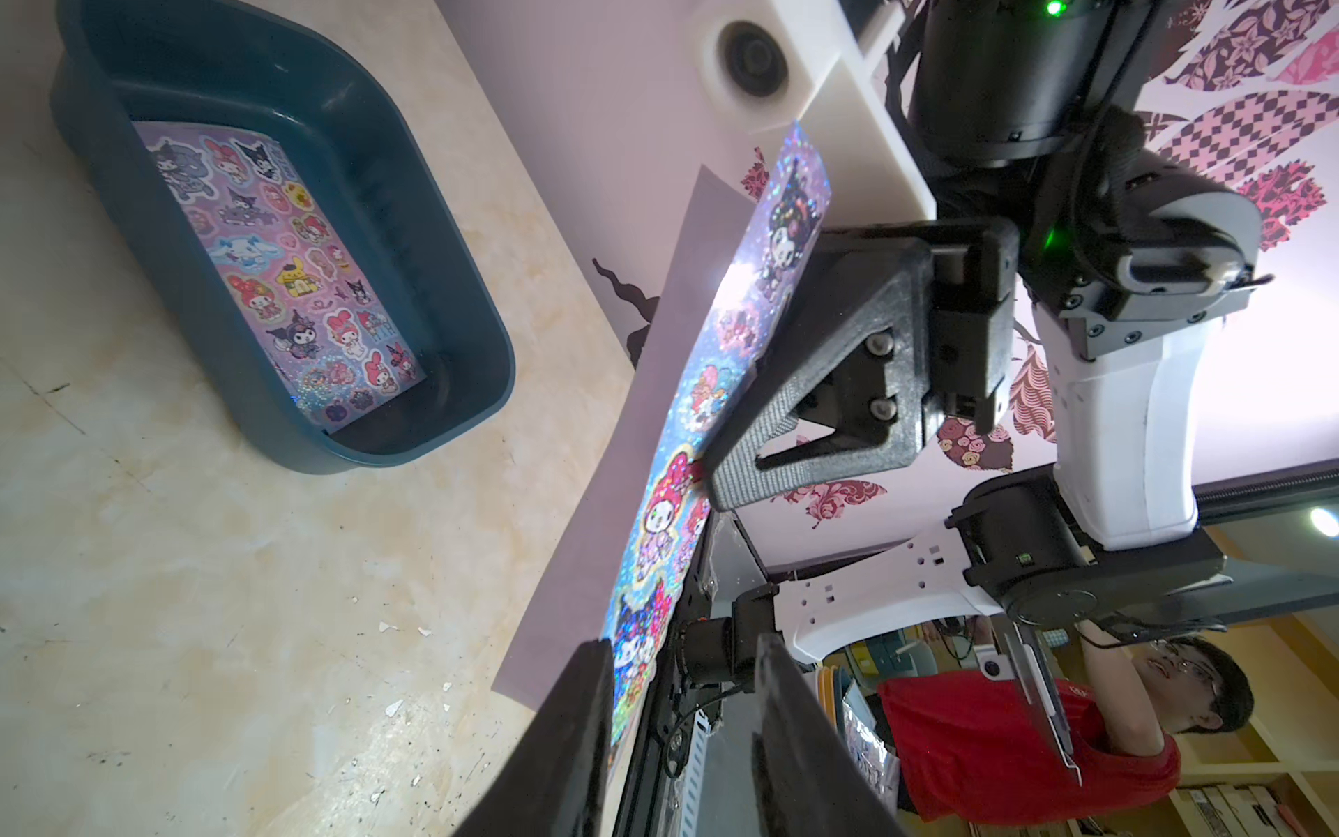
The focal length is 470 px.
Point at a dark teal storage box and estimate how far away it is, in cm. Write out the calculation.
Location: (211, 62)
Opposite edges: (153, 282), (406, 127)
Span in the image = sqrt((406 - 153)^2 + (282 - 127)^2) = 297 px
True span: about 17.5 cm
Depth = focal length * true span / span in the image = 470 * 17.5 / 297 = 27.7 cm
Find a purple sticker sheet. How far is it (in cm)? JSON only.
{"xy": [328, 335], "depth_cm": 29.1}
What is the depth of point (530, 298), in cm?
50.9
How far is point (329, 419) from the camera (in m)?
0.281
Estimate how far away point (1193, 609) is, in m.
0.297
